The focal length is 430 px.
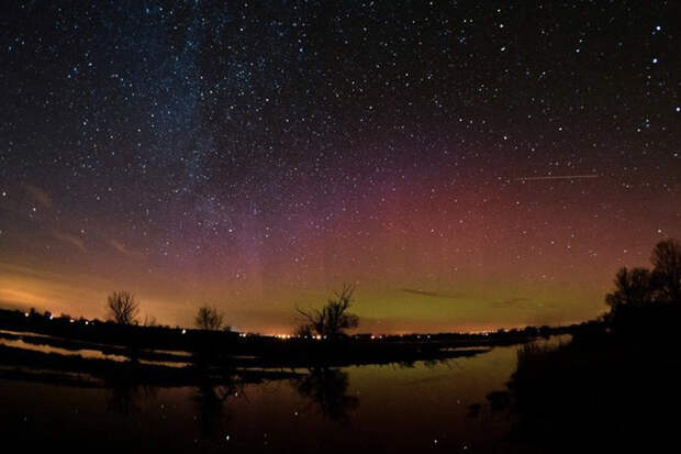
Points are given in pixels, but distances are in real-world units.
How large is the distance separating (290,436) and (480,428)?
4.14 meters

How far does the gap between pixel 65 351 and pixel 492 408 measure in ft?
94.2

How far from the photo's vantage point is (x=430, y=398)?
46.5ft

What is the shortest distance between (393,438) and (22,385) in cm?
1259

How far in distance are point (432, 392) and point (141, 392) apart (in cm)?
998

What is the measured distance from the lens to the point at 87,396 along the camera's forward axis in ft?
41.6

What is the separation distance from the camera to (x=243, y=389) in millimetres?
16281

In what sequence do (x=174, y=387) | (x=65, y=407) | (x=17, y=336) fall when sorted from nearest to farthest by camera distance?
(x=65, y=407) → (x=174, y=387) → (x=17, y=336)

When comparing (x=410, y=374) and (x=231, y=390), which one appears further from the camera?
(x=410, y=374)

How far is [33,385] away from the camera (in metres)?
14.1

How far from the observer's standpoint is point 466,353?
151ft

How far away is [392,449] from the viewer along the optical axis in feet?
26.5

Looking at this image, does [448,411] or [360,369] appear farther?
[360,369]

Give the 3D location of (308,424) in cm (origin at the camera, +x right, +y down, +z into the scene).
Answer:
(-77, 472, 1019)

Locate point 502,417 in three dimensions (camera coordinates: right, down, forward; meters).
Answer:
(3.91, 4.59, 10.31)

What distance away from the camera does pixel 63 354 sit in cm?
2511

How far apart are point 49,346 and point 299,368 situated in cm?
1884

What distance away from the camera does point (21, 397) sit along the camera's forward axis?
39.1 feet

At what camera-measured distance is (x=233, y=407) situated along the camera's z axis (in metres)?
12.3

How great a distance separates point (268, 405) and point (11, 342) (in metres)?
28.7

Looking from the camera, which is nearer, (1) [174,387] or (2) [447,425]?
(2) [447,425]

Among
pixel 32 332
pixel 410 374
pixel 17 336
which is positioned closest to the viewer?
pixel 410 374

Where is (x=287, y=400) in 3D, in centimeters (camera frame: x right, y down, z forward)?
(-175, 571, 1405)
